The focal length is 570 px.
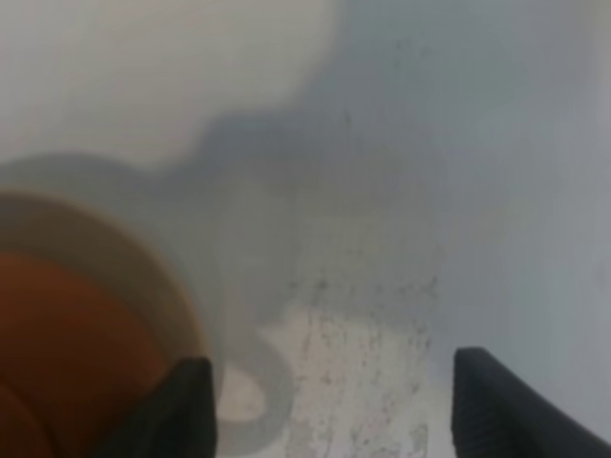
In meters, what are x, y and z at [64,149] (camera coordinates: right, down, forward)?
(-0.066, -0.023, 0.159)

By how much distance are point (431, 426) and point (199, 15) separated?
14.2 cm

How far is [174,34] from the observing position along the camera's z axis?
0.532 ft

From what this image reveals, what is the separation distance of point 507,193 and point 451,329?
4.6 centimetres

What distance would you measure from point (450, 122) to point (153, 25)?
91 millimetres

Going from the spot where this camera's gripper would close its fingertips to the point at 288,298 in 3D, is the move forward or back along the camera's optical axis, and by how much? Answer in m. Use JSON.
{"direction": "forward", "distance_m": 0.052}

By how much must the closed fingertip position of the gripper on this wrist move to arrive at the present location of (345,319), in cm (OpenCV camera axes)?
(0.8, -0.4, 5.5)

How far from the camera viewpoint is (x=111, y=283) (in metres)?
0.163

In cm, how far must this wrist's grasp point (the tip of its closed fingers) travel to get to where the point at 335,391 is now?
6.0

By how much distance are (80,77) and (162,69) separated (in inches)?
0.87

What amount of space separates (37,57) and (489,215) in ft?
0.454

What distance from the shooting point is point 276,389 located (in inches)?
6.82

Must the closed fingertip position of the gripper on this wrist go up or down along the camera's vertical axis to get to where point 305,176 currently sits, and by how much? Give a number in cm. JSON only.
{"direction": "up", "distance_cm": 4.8}

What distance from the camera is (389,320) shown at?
17.7 centimetres

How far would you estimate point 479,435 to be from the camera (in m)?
0.112

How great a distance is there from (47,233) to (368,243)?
0.091m

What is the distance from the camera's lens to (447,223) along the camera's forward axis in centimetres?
17.8

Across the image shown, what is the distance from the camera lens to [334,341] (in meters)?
0.175

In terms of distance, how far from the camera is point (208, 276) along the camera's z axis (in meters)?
0.167

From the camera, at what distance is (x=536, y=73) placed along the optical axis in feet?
0.593

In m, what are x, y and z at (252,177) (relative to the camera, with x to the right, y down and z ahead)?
(-0.015, -0.016, 0.168)

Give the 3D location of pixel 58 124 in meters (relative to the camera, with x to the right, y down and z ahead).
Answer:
(-0.067, -0.030, 0.158)
